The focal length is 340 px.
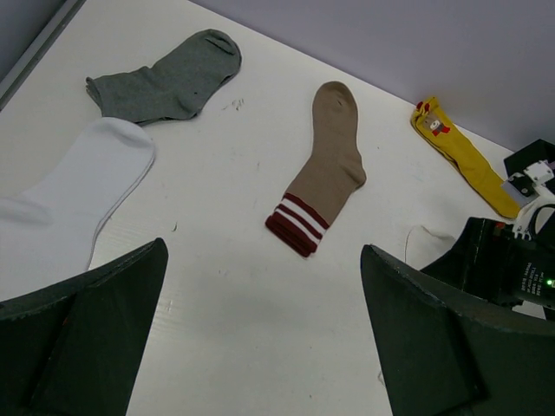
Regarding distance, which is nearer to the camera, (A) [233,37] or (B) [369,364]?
(B) [369,364]

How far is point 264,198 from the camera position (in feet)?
1.485

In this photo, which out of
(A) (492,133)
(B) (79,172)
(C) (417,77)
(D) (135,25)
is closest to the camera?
(B) (79,172)

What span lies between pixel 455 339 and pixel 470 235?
0.338m

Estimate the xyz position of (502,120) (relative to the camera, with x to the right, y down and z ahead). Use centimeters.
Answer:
(44.4, -17.7, 65.9)

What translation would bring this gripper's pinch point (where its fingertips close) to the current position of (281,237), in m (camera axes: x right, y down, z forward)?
(0.012, 0.018, 0.285)

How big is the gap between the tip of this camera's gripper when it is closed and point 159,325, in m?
0.250

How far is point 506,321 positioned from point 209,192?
0.385 meters

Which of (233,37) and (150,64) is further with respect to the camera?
(233,37)

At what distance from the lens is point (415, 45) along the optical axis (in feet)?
1.823

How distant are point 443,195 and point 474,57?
23.3 centimetres

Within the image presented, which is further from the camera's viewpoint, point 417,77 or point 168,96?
point 417,77

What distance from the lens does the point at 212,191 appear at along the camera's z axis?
43.1cm

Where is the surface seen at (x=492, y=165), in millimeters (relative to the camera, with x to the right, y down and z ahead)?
(435, -91, 675)

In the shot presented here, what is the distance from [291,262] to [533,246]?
26.2 cm

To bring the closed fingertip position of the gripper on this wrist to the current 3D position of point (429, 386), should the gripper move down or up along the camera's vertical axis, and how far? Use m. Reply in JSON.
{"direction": "down", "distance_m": 0.026}

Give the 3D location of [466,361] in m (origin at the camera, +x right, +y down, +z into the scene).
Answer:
(0.038, 0.030, 0.066)

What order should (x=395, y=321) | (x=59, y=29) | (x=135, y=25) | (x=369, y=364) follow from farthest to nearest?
1. (x=135, y=25)
2. (x=59, y=29)
3. (x=369, y=364)
4. (x=395, y=321)

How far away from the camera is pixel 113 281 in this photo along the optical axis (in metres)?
0.101

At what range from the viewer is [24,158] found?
0.366 meters

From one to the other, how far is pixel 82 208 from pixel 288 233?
0.237 meters

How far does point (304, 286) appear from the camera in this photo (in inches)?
16.63

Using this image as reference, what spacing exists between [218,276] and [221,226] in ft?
0.204

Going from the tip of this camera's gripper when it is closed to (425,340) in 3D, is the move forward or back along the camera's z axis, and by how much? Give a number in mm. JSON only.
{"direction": "back", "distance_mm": 65}

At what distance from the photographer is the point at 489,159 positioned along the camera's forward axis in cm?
67.8

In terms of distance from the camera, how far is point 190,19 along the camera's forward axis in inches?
21.12

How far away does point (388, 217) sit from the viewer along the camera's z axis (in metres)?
0.516
